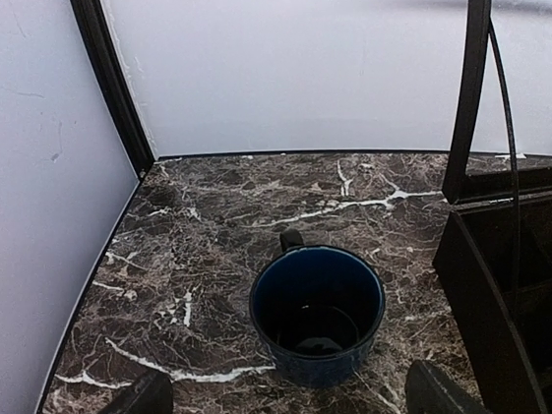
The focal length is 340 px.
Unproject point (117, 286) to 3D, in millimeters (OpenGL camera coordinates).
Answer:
(-178, -89, -344)

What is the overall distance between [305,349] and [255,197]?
0.21 metres

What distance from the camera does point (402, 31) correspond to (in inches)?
13.98

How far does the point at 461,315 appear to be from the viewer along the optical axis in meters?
0.26

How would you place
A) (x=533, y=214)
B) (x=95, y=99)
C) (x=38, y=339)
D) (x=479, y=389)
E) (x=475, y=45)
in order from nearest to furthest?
(x=475, y=45) → (x=479, y=389) → (x=533, y=214) → (x=38, y=339) → (x=95, y=99)

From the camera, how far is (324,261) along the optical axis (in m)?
0.25

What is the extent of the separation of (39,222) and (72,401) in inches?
7.87

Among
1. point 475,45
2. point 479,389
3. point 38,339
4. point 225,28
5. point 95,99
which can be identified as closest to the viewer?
point 475,45

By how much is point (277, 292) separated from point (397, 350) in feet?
0.38

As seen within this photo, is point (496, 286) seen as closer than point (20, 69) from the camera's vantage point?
Yes

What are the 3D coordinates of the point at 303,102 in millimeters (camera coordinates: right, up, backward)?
(37, 142, -446)

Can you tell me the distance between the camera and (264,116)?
467 mm

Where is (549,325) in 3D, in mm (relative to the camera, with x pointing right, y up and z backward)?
(235, -103, -211)

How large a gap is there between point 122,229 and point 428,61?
0.45 m

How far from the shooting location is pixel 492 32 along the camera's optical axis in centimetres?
17.7

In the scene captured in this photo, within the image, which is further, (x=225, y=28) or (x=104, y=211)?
(x=104, y=211)

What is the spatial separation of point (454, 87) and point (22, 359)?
2.033 feet

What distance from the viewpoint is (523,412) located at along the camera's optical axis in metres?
0.15

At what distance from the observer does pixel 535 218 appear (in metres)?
0.27

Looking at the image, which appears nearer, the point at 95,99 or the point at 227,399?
the point at 227,399

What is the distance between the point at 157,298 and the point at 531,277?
368 millimetres

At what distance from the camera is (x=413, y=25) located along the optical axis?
346 millimetres

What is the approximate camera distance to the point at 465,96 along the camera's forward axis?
0.22 meters
